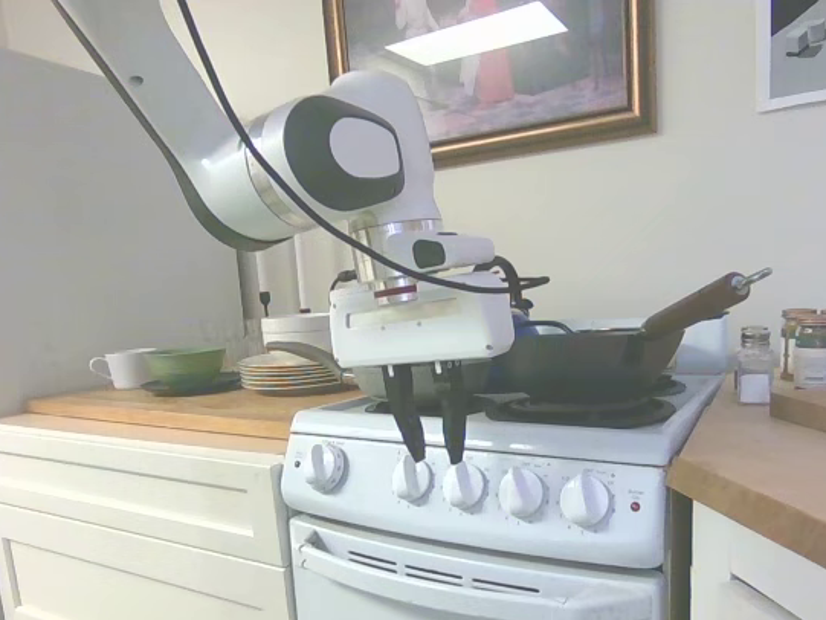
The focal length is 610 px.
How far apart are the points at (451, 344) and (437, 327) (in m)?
0.020
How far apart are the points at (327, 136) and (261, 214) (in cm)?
8.7
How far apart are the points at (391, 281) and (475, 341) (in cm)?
9.5
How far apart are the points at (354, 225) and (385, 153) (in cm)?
7.9
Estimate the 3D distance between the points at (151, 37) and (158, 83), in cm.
3.1
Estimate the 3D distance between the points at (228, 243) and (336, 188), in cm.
13.9
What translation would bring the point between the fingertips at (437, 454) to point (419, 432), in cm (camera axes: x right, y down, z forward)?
-1.9, -1.9, 1.3
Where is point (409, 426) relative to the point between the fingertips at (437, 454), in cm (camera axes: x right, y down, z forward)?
-2.7, -2.6, 0.3
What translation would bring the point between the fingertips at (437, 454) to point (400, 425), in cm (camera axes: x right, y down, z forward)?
-3.6, -2.8, 0.4
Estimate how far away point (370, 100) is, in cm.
49.7
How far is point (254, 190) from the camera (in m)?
0.462
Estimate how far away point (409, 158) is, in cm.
52.0
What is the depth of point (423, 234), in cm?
52.8
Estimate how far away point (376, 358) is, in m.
0.585
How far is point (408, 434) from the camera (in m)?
0.591
